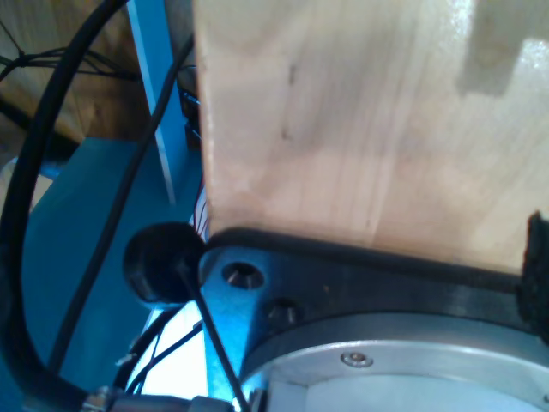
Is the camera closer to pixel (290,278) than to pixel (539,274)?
Nope.
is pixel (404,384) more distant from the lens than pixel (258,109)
Yep.
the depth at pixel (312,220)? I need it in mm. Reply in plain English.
Pixel (312,220) sits about 134 millimeters away.
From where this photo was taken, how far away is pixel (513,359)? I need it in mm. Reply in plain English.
Looks like 128 millimeters.
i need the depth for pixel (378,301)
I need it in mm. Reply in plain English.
That's 140 millimeters.
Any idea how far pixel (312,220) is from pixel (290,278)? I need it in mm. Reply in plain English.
Just about 20 millimeters.
